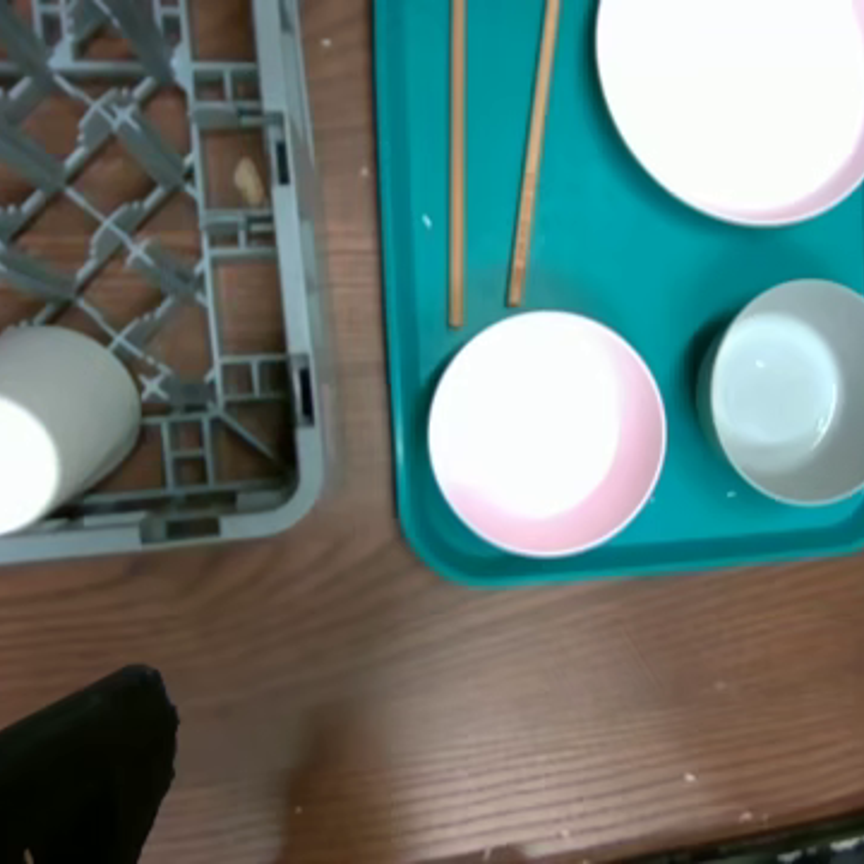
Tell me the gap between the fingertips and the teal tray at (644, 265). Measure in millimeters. 373 millimeters
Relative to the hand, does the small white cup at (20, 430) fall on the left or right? left
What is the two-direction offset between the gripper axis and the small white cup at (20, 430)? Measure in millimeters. left: 185 millimeters, then down: 47 millimeters
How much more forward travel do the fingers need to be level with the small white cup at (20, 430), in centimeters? 17.3 centimeters
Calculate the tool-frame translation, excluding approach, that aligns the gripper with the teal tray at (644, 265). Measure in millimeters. right: 54 millimeters, then down: 37 millimeters
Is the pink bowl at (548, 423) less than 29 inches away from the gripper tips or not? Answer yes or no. yes
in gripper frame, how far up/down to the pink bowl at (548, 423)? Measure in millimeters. down: 105 millimeters
